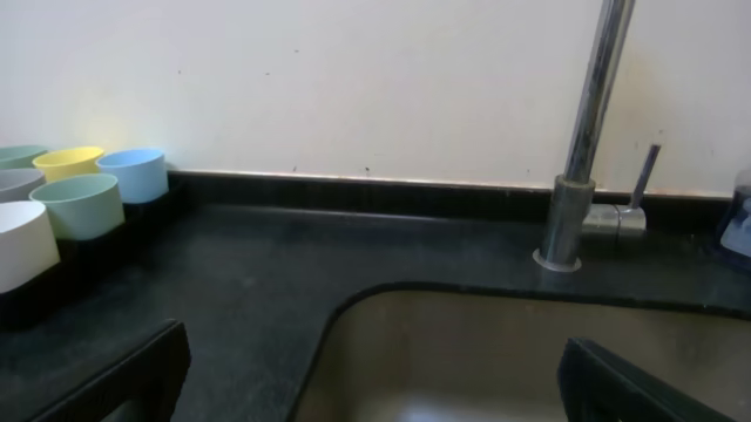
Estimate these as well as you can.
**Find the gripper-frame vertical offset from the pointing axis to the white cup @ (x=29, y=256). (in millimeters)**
In gripper coordinates, the vertical correction needed to align with the white cup @ (x=29, y=256) is 114 millimeters down.

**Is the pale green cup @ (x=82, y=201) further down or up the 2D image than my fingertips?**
In the 2D image, the pale green cup @ (x=82, y=201) appears further up.

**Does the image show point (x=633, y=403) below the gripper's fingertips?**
Yes.

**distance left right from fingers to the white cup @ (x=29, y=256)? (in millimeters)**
Something like 305 millimeters to the left.

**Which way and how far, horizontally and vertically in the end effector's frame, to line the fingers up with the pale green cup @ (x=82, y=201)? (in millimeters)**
Move 294 millimeters to the left and 91 millimeters down.

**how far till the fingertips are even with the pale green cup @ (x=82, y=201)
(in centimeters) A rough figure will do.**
That'd be 26 centimeters.

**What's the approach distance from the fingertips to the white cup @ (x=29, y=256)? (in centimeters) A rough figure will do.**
Roughly 20 centimeters.

